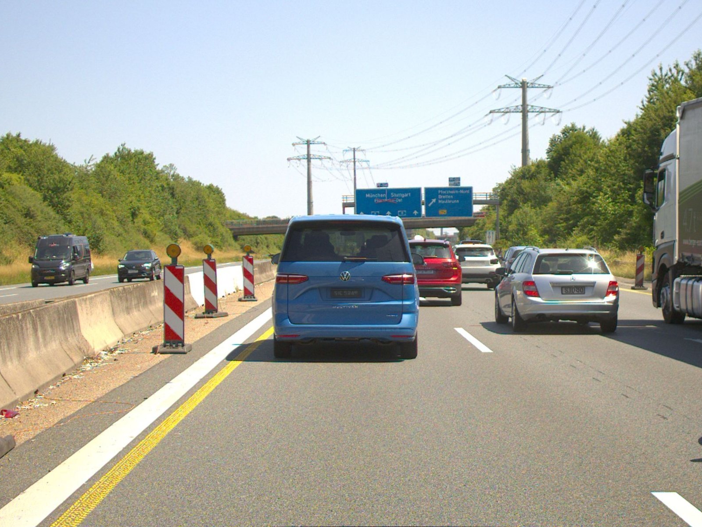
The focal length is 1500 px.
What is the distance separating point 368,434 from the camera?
11942 millimetres

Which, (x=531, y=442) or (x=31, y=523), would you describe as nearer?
(x=31, y=523)

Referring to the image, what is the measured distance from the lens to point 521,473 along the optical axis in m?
9.87

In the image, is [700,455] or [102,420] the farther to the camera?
[102,420]

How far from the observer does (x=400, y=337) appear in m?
18.4

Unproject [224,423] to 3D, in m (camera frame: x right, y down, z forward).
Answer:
(-1.06, 1.34, 12.67)

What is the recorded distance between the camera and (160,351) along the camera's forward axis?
20.9 metres

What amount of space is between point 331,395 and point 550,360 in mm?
5503

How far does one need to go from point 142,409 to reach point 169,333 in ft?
38.4

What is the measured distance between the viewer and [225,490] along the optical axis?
30.7ft

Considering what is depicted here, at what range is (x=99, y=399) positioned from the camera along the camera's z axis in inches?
571

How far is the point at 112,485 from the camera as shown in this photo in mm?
9364

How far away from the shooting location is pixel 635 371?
17784mm

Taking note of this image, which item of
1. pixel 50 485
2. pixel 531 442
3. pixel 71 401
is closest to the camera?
pixel 50 485

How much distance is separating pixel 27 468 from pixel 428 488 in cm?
279

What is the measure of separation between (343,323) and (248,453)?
794 centimetres

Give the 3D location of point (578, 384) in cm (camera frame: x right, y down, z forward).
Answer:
(245, 129, 1616)

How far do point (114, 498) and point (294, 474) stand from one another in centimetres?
144

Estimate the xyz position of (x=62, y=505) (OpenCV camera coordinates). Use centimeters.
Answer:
(-166, 138, 868)

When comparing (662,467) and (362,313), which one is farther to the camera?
(362,313)

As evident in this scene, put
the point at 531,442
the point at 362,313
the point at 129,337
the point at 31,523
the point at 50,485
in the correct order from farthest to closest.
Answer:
the point at 129,337 → the point at 362,313 → the point at 531,442 → the point at 50,485 → the point at 31,523

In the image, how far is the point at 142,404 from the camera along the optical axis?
14075 millimetres

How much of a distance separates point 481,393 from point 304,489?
6.20 meters
